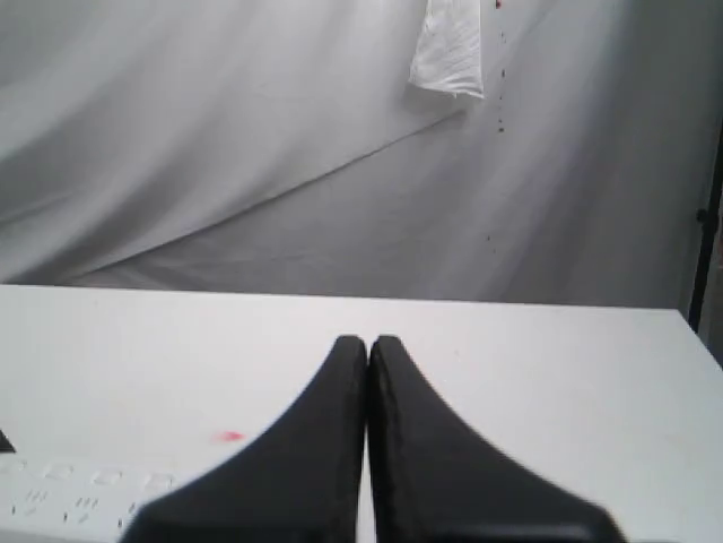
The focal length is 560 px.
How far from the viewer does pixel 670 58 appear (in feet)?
3.621

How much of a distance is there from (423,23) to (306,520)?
1.150m

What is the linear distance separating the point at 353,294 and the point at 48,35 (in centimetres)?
84.6

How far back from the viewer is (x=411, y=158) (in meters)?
1.217

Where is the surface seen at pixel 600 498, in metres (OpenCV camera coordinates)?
(0.185, 0.193, 0.434)

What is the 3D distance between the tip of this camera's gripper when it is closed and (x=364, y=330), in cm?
56.7

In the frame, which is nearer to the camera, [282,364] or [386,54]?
[282,364]

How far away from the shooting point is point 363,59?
44.76 inches

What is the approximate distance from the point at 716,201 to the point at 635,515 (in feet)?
3.080

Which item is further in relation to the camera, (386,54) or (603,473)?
(386,54)

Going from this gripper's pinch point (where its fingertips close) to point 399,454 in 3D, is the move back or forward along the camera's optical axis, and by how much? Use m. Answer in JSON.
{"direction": "back", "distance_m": 0.049}

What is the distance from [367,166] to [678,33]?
2.162 ft

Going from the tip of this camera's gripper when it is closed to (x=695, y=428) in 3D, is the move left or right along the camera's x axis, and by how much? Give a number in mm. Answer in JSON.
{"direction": "right", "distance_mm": 300}

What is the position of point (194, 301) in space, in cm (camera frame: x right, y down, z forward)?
(-22.9, 7.3, 77.1)

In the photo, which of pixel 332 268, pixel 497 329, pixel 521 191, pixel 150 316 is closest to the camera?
pixel 497 329

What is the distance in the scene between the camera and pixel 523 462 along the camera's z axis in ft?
1.547

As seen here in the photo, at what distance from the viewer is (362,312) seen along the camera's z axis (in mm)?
727

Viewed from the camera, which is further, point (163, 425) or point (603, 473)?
point (163, 425)

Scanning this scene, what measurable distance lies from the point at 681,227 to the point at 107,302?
1.127 metres

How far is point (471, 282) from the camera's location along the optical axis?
131.0 centimetres

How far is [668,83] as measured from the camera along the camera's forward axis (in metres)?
1.119

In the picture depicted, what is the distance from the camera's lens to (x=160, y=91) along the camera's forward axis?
1.176 meters

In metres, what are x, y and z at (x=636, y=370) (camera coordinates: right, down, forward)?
(0.290, 0.128, 0.591)

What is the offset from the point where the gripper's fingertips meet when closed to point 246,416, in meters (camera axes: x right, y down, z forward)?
(-0.111, 0.128, 0.416)

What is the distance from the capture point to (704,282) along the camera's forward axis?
113.4 centimetres

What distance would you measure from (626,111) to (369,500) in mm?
1007

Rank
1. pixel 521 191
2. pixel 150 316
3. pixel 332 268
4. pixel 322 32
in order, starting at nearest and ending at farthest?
1. pixel 150 316
2. pixel 322 32
3. pixel 521 191
4. pixel 332 268
